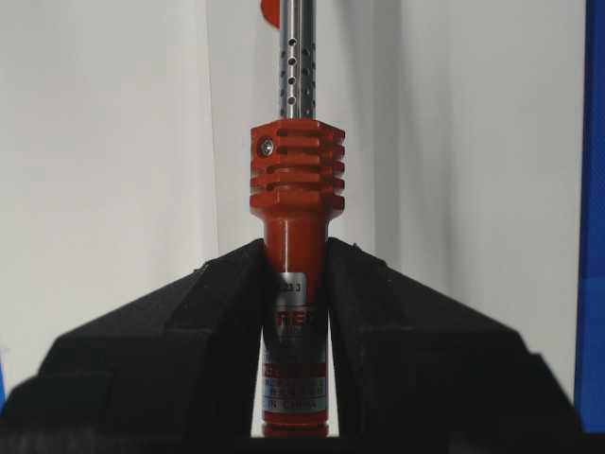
The scene depth at the point at (455,215) is 25 centimeters.
The range from the camera to the soldering iron at (295,189) is 15 centimeters.
Relative to the camera, the point at (346,84) sits at a depth of 22 centimeters.
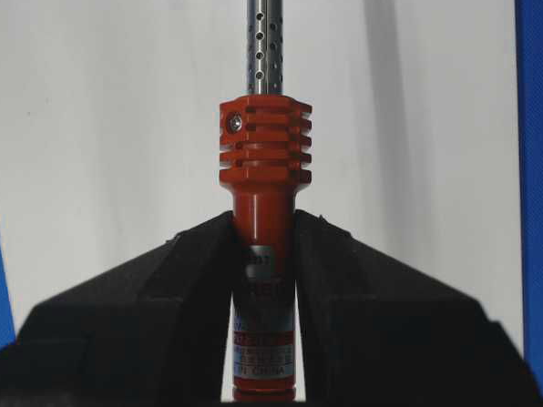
The scene depth at the soldering iron at (263,177) is 15 centimeters.
The range from the camera to the point at (500,271) is 28 centimeters.
Relative to the camera, the point at (44,107) sits at a depth of 24 centimeters.
